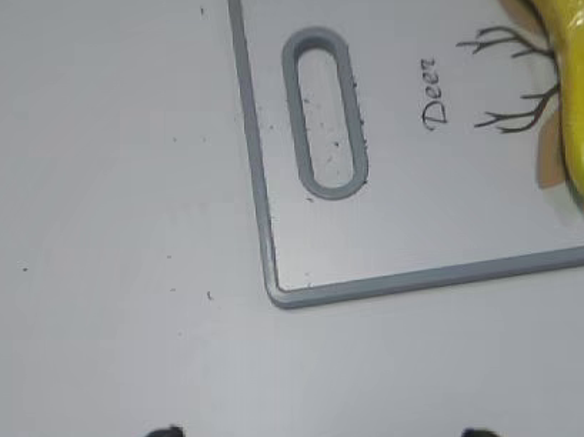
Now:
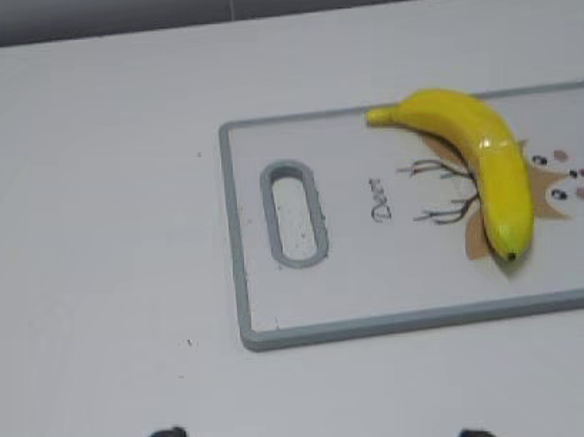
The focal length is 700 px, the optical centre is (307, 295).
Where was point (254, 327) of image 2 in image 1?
[282, 284]
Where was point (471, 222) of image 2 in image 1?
[546, 130]
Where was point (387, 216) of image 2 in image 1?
[442, 120]
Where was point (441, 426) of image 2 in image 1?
[489, 408]
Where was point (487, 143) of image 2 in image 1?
[581, 20]
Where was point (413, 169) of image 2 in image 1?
[478, 42]
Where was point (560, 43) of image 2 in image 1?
out of view
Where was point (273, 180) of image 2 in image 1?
[298, 56]
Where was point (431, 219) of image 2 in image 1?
[496, 125]
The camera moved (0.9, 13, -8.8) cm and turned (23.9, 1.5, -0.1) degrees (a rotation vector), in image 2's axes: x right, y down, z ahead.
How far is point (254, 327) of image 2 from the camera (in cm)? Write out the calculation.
Match in image 1: (282, 284)
Lens distortion: small
Corrected for the turn = (282, 284) rotated by (-23.9, -1.5, 0.1) degrees = (260, 592)
Shift in y = 592 - 327 = 265 px
Pixels from centre = 592 - 295 = 297 px
Depth = (focal length * move down - pixels from centre * move ahead) / shift = (700 * 13 - 297 * (-8.8)) / 265 = (9100 - (-2613.6)) / 265 = 11713.6 / 265 = 44.2 cm
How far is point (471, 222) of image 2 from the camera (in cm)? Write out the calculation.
Match in image 1: (546, 130)
Lens distortion: small
Corrected for the turn = (546, 130) rotated by (-23.9, -1.5, 0.1) degrees = (523, 427)
Shift in y = 427 - 222 = 205 px
Pixels from centre = 427 - 295 = 132 px
Depth = (focal length * move down - pixels from centre * move ahead) / shift = (700 * 13 - 132 * (-8.8)) / 205 = (9100 - (-1161.6)) / 205 = 10261.6 / 205 = 50.1 cm
